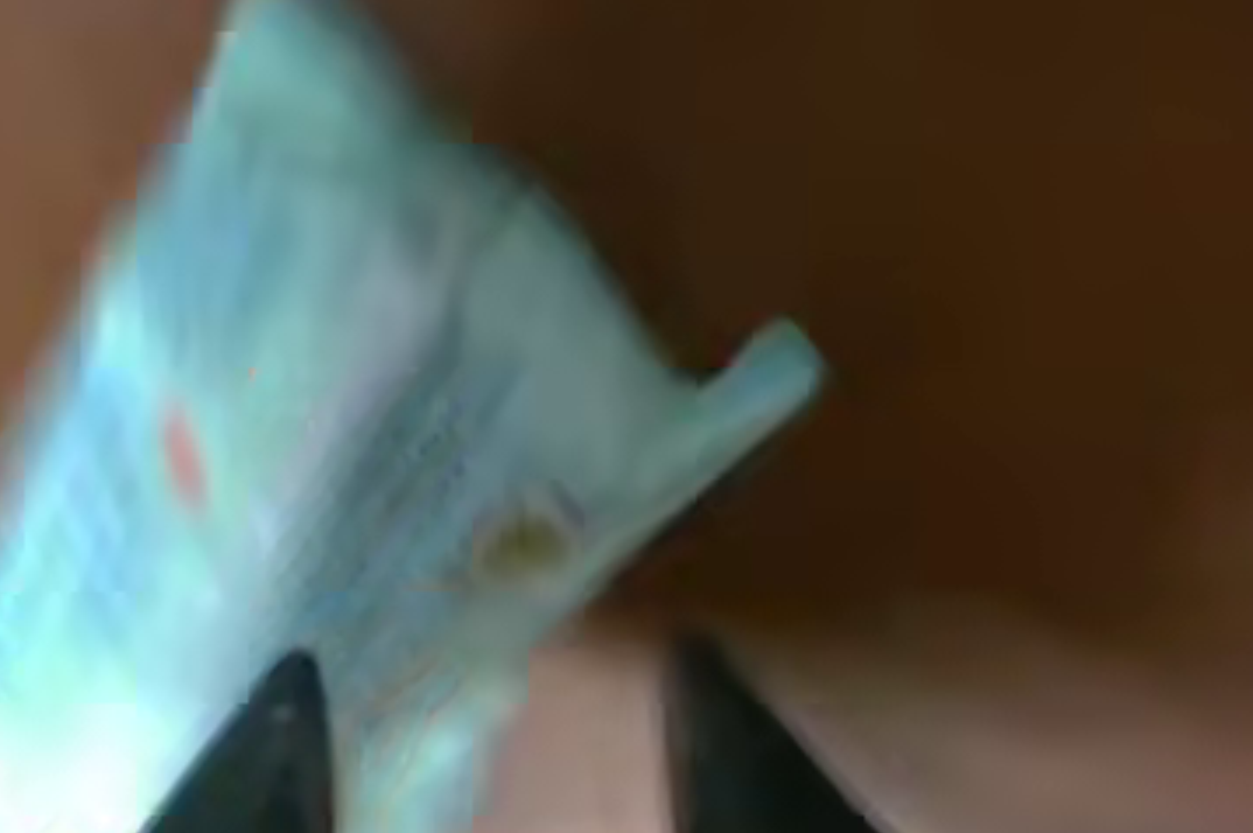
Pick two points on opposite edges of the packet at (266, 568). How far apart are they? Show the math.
Real span ~ 7.4 cm
Endpoints: (28, 396), (496, 734)
Span in the image = sqrt((496 - 28)**2 + (734 - 396)**2) = 577 px
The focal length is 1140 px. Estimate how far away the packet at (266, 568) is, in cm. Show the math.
Distance = focal length * real span / span in the image = 1140 * 7.4 / 577 = 14.6 cm
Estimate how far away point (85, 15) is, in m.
0.149
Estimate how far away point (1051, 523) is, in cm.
11.8
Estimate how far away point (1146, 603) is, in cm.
11.6
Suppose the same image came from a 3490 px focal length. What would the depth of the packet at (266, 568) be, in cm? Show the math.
Distance = focal length * real span / span in the image = 3490 * 7.4 / 577 = 44.8 cm
